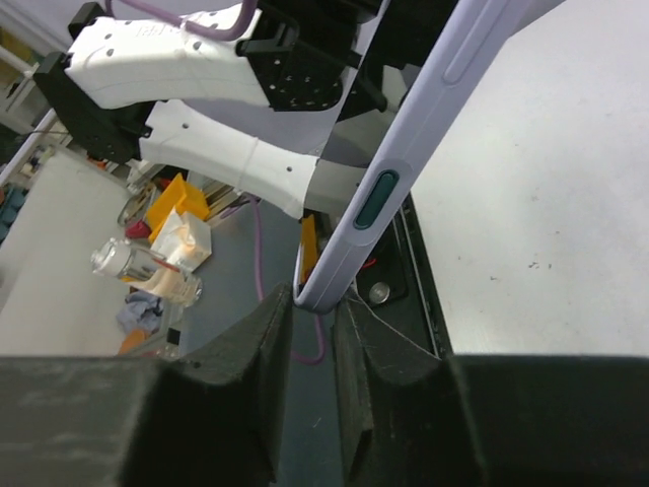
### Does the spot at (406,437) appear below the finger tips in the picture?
Yes.

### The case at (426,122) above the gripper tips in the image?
Yes.

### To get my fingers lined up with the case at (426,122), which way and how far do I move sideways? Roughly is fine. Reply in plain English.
Roughly 26 millimeters right.

